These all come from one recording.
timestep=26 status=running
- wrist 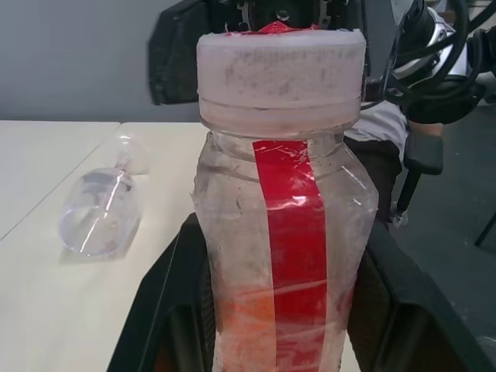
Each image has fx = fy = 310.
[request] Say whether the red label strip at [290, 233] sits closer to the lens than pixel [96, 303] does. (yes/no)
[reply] Yes.
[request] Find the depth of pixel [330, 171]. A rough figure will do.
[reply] 6 centimeters.
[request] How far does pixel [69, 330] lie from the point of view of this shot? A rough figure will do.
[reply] Looks like 23 centimeters.
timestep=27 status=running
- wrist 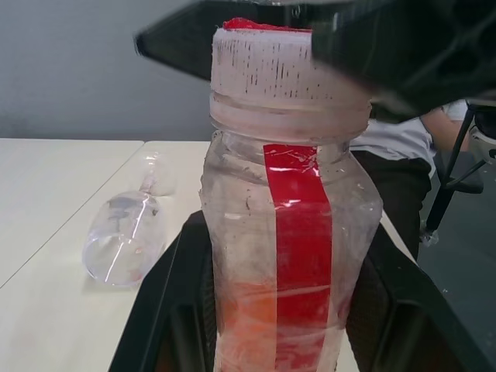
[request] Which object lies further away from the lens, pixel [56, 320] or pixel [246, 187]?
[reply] pixel [56, 320]
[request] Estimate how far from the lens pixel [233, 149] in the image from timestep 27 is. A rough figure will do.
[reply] Estimated at 7 centimeters.
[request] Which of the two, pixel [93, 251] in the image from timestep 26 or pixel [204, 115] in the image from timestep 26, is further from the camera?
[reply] That's pixel [93, 251] in the image from timestep 26.
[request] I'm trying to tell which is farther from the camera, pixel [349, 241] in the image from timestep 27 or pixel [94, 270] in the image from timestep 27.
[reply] Probably pixel [94, 270] in the image from timestep 27.
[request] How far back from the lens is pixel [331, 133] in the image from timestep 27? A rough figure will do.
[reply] Maybe 6 centimeters.
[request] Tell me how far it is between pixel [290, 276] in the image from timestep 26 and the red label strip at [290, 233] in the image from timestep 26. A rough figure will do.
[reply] About 1 centimeter apart.
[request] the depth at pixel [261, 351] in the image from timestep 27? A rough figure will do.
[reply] About 7 centimeters.
